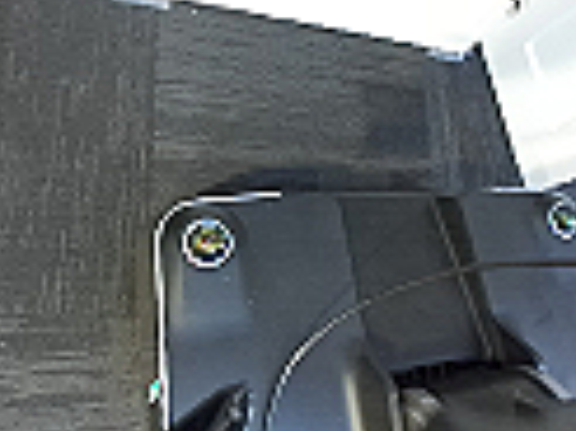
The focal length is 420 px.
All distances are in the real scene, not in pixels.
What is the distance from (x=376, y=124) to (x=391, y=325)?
1.710ft

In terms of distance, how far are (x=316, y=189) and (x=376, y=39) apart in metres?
0.401

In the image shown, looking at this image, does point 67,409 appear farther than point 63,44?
No

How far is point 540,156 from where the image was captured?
2.837 ft

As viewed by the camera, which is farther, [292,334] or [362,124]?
[362,124]

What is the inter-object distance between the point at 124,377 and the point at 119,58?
547 millimetres

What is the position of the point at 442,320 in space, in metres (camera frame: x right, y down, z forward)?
(0.199, 0.136, 0.530)

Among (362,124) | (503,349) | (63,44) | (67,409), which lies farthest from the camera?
(362,124)

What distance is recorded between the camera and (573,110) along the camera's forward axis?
2.588ft

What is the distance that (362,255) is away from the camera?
1.791 ft

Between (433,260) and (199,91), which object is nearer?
(433,260)

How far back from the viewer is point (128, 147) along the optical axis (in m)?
0.735

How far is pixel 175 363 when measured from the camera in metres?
0.412

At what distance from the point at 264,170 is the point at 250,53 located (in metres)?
0.245

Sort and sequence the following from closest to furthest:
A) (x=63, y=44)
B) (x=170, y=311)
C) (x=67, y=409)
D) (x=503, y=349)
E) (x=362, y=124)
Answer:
(x=170, y=311)
(x=503, y=349)
(x=67, y=409)
(x=63, y=44)
(x=362, y=124)

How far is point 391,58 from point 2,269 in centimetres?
85.8

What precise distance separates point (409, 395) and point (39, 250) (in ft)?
1.901

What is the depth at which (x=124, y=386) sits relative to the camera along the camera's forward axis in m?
0.652

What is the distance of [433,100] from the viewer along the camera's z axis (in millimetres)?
970

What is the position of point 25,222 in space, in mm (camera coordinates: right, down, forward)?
(-409, 11, 664)

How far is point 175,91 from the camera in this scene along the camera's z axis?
78.3 cm

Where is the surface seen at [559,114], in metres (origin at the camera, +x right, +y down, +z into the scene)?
(0.537, -0.199, 0.817)

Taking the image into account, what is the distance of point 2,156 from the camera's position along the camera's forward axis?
0.675m
